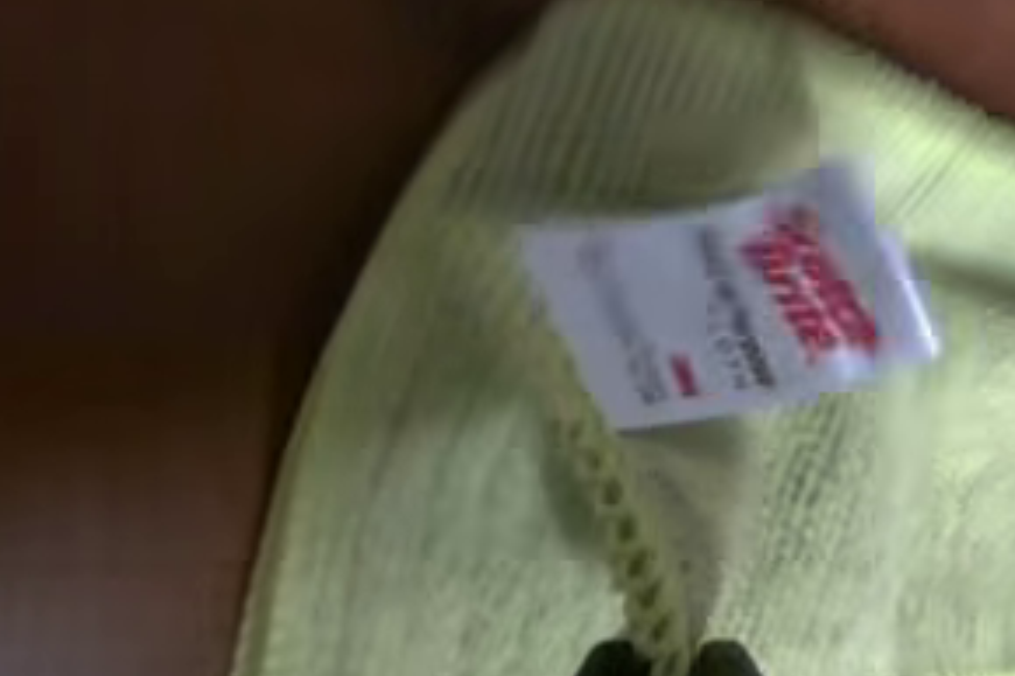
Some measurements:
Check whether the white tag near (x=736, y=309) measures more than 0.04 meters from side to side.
no
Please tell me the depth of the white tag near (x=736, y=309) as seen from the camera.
approx. 133 millimeters
